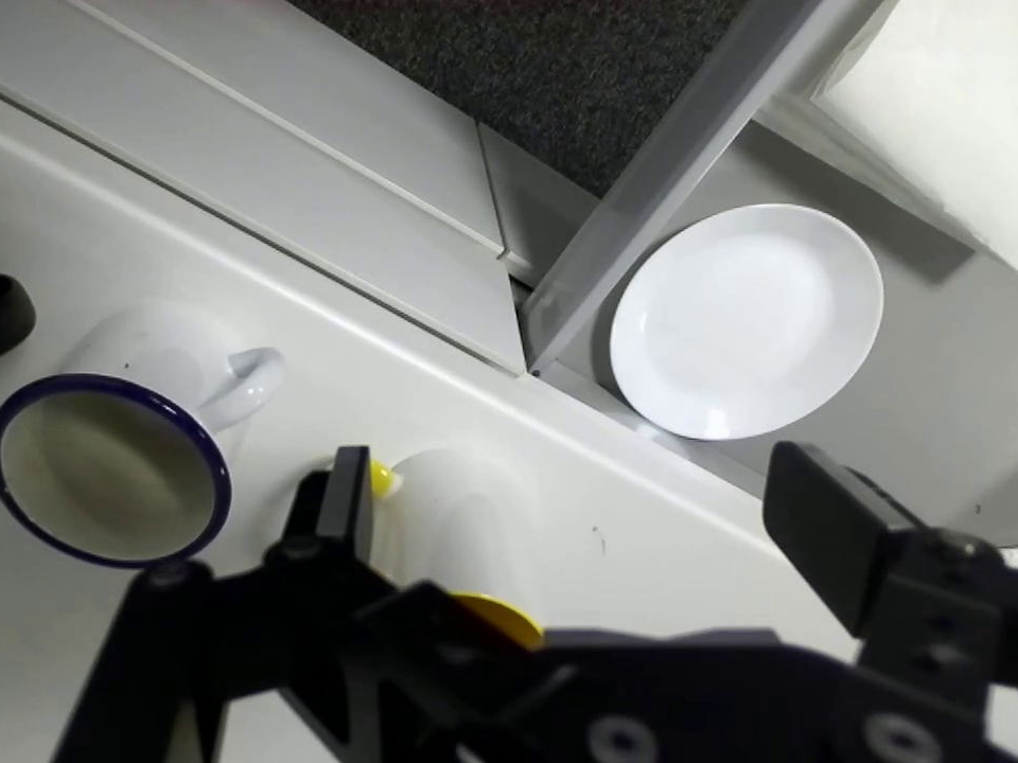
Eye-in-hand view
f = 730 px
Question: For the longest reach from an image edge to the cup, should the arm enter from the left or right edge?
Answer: right

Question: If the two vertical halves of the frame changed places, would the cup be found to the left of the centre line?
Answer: no

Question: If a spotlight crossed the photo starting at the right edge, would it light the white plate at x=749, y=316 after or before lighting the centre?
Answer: before

